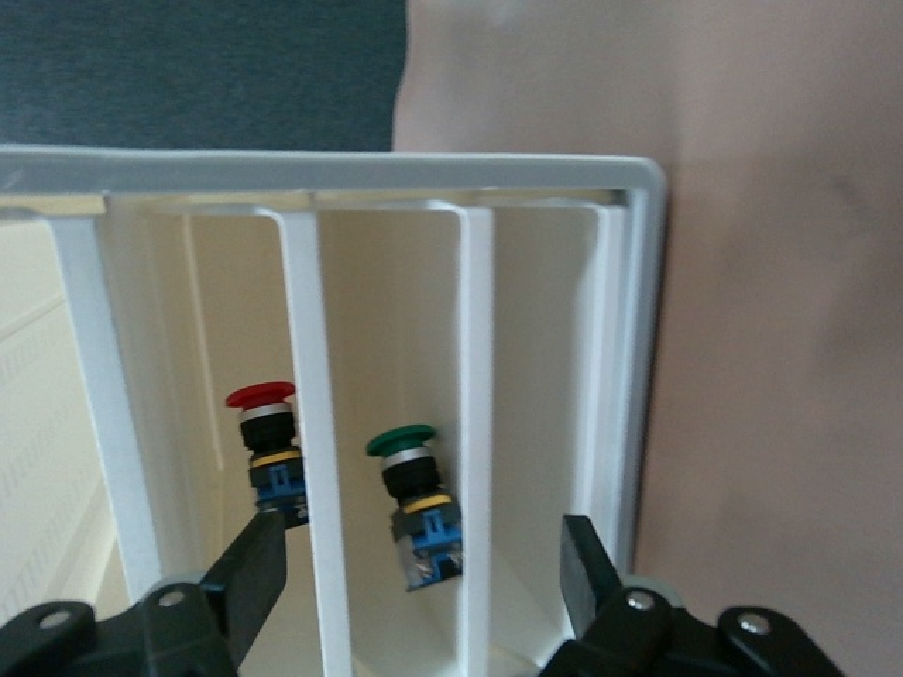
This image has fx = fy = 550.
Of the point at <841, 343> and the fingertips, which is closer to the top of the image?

the point at <841, 343>

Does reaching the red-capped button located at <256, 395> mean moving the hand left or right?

left

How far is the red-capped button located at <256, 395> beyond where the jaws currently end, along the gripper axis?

~13.4 cm

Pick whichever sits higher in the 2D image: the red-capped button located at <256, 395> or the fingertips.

the red-capped button located at <256, 395>

